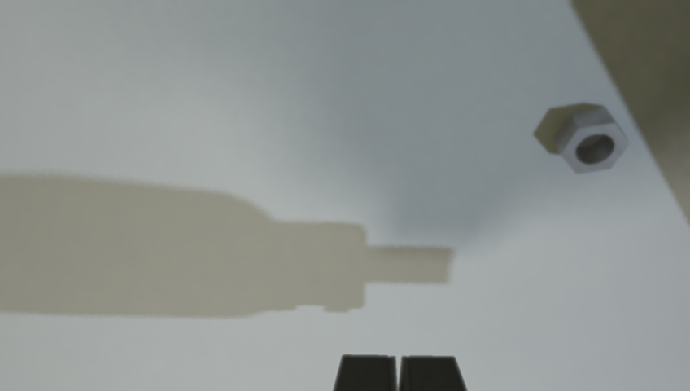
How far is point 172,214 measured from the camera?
0.378 feet

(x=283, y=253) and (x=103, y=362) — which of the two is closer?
(x=283, y=253)

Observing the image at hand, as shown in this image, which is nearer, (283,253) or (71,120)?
(71,120)

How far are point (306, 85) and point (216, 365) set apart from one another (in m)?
0.088

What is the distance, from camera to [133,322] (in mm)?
139

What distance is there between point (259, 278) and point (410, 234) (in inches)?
1.39

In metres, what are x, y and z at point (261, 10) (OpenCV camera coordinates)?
(-0.013, -0.028, 0.087)

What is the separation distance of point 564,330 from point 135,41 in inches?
4.39

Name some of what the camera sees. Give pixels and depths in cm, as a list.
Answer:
- nut (596, 151): 10.0 cm

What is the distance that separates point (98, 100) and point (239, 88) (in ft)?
0.081

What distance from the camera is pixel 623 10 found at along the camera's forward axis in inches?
3.36

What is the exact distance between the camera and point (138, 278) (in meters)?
0.129

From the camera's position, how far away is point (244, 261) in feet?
0.406

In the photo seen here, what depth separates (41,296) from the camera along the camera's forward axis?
0.133m

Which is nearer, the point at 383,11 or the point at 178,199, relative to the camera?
the point at 383,11

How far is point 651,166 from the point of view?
104 mm

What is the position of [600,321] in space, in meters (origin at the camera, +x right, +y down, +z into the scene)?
(0.059, 0.029, 0.134)

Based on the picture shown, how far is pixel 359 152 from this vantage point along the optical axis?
0.104 metres
